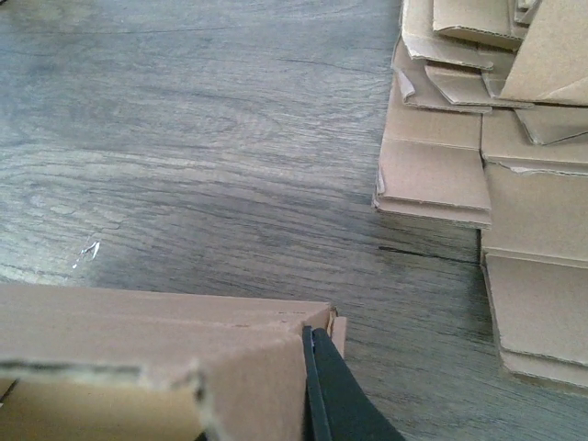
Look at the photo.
Along the camera's viewing axis, the surface at <486, 267> is 17.6cm out.
The estimated depth of the surface at <154, 64> from the camera is 31.8cm.
From where the picture was taken, the surface at <50, 271> is about 24.5cm away.
The surface at <517, 270> lies at roughly 17.2cm from the camera.
The surface at <530, 166> is at a depth of 19.4cm.
Going straight from the surface at <486, 267> to the surface at <154, 64> covers 30.8cm.
In this image, the depth of the surface at <220, 262> is roughly 22.1cm.
The surface at <353, 220> is at a depth of 21.5cm.
